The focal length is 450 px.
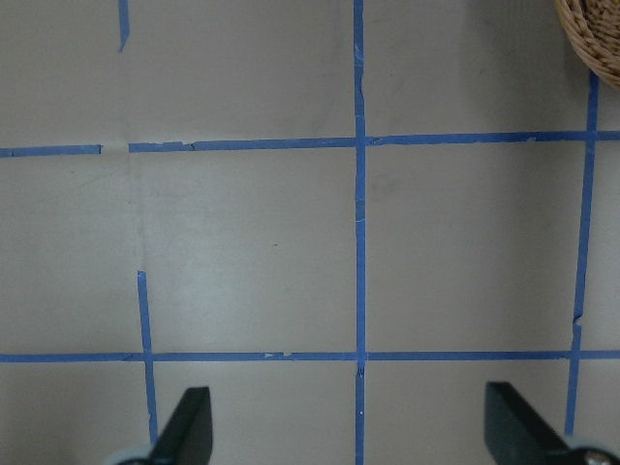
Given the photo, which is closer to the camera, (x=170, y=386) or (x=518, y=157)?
(x=518, y=157)

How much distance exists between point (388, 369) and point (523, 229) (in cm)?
21.3

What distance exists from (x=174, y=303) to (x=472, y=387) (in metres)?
0.35

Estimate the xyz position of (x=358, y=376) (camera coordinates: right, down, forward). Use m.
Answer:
(0.053, 0.164, 0.513)

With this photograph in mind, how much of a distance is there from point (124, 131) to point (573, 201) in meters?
0.48

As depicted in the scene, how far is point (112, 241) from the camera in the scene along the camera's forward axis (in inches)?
19.76

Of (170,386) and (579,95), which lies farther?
(170,386)

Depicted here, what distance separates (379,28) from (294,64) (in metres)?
0.09

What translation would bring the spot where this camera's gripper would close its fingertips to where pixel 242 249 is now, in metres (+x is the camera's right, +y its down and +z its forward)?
(-0.088, -0.039, 0.336)

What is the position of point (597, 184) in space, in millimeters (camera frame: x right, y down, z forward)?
(297, -50, 468)

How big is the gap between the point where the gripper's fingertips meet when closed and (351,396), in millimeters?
382

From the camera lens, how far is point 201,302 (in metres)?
0.51

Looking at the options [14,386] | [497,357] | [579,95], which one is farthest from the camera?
[14,386]

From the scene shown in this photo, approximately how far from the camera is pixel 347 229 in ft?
1.60

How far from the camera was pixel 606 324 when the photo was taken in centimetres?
49.1

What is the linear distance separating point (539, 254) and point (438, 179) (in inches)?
5.35

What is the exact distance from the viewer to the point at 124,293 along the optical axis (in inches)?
20.10

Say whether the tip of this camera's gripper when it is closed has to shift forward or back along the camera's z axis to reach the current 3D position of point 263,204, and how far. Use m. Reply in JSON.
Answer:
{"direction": "forward", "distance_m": 0.327}

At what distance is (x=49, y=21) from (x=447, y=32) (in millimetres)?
411

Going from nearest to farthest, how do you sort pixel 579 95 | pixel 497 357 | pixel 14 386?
pixel 579 95, pixel 497 357, pixel 14 386

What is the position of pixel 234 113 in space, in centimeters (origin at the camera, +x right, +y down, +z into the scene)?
(-8.1, -12.5, 47.4)

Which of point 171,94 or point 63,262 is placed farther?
point 63,262

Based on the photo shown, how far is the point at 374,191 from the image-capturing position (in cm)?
48.0

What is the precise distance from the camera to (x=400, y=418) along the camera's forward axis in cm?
51.8

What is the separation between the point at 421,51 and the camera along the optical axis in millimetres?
456

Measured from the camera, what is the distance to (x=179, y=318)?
20.16 inches

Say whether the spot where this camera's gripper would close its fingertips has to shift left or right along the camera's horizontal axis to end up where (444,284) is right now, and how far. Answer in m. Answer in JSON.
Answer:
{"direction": "right", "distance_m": 0.132}
